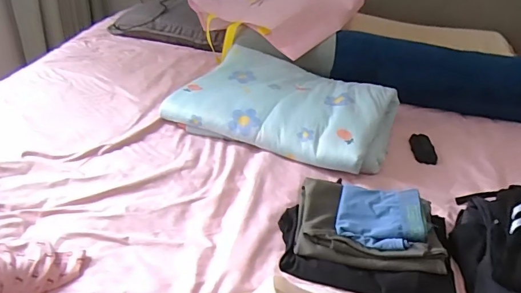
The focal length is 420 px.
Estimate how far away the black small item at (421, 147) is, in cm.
105.3
